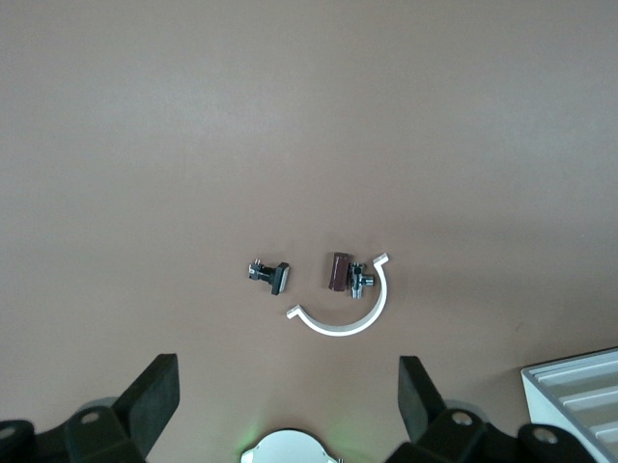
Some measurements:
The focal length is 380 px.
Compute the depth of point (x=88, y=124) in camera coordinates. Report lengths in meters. Looks like 0.608 m.
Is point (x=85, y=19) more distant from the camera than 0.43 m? yes
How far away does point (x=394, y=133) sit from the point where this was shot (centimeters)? I'd estimate 59.2 cm.
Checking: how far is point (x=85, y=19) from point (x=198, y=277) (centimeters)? Around 44.3 cm, point to point.
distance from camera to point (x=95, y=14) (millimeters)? That's 573 mm.
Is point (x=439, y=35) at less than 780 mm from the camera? yes
